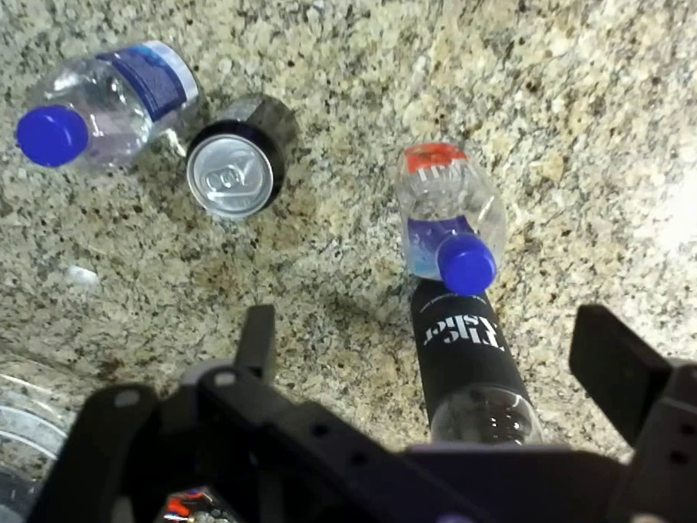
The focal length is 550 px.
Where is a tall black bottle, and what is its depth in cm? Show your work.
Pixel: (476, 396)
Edges: (421, 372), (511, 355)
Size in the image = √((511 − 421)² + (372 − 355)²) = 92 px
Real size ≈ 6.5 cm
Depth = focal length × real size / size in the image = 550 × 6.5 / 92 = 38.9 cm
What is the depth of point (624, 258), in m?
0.486
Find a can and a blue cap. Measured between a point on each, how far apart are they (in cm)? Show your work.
Can: at (239, 151), depth ≈ 33.9 cm
Blue cap: at (52, 129), depth ≈ 27.7 cm
Gap in the image plane ≈ 8.4 cm
Depth gap = 33.9 − 27.7 = 6.2 cm
Distance = √(gap in the image plane² + depth gap²) = √(8.4² + 6.2²) = 10.4 cm
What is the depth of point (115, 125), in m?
0.315
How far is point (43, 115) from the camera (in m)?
0.276
